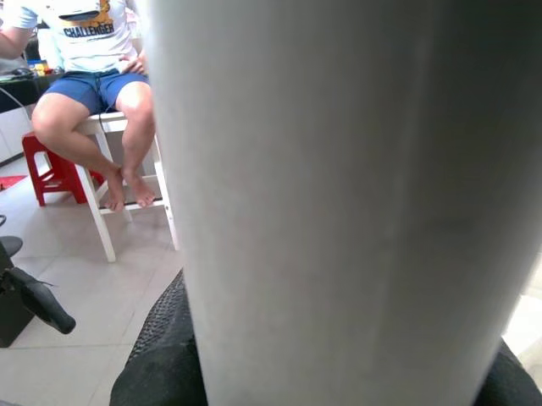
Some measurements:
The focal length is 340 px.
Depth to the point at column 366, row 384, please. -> 2.6 in
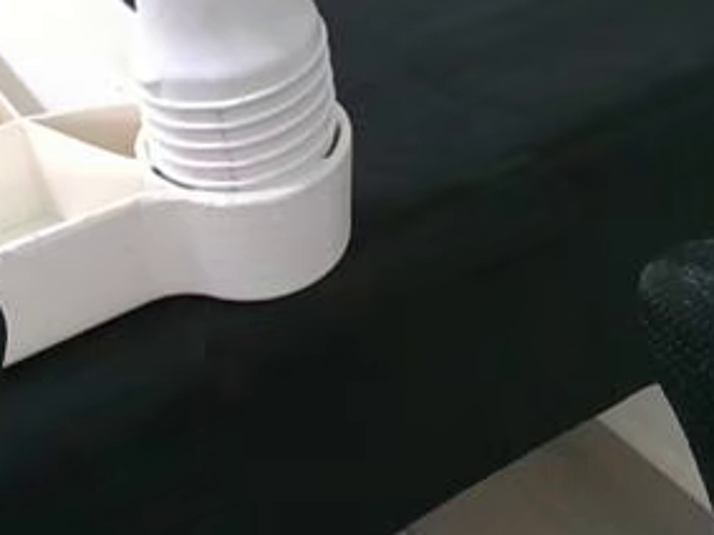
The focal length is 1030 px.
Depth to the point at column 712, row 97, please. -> 15.2 in
